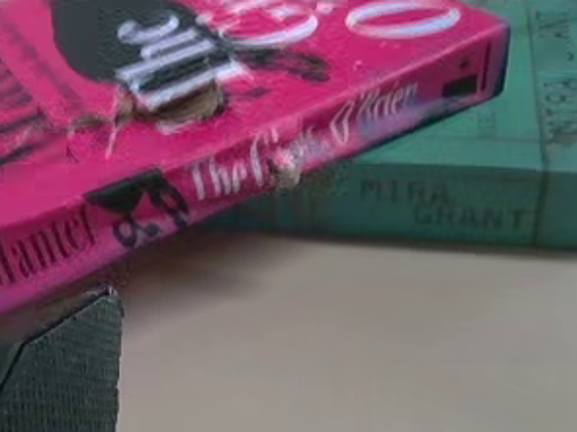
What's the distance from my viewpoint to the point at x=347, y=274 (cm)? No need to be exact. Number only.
24
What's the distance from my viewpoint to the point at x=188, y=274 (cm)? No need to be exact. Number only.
24
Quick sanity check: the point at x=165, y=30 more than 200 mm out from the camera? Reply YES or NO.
YES
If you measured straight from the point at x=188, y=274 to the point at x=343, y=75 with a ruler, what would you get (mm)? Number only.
77
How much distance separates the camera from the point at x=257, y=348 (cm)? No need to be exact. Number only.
22
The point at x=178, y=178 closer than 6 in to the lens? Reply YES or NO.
NO
